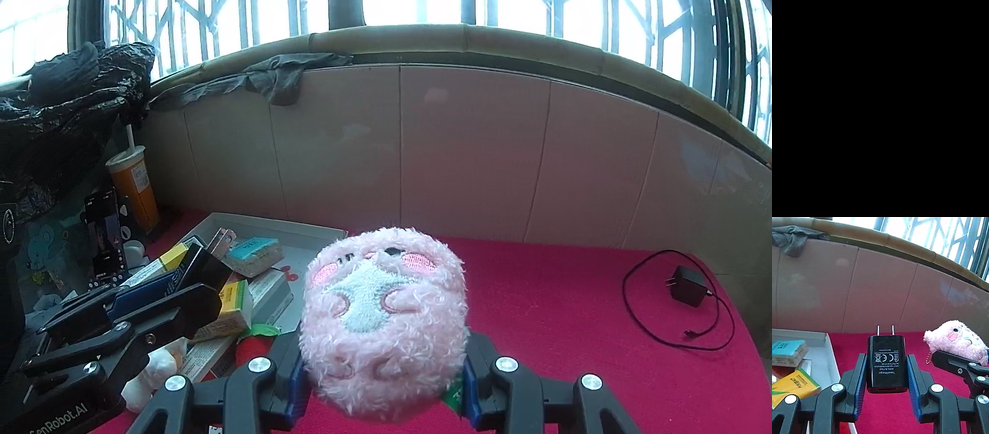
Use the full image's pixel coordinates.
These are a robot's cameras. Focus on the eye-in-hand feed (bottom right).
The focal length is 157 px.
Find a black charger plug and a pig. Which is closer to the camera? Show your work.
Black charger plug: pixel (886, 362), depth: about 10.8 cm
Pig: pixel (959, 342), depth: about 14.5 cm
Compare the depths: 10.8 < 14.5
Closer to the camera: black charger plug
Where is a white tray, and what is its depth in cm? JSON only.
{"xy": [831, 356], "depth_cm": 30.6}
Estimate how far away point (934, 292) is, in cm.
55.9
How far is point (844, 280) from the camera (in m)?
0.392
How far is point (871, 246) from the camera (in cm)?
42.0
